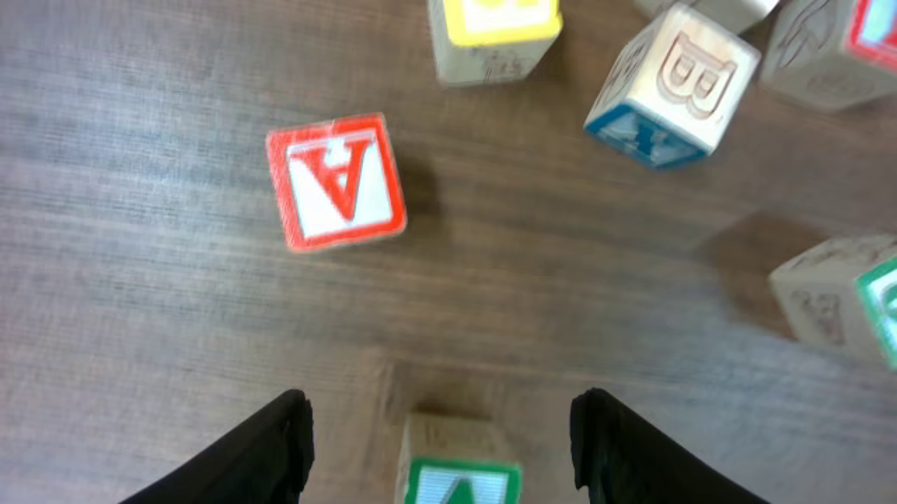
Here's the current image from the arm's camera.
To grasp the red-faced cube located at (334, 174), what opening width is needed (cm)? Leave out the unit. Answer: 3.0
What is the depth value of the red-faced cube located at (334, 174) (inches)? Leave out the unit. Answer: 4.4
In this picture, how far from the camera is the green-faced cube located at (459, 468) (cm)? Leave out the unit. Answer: 11.4
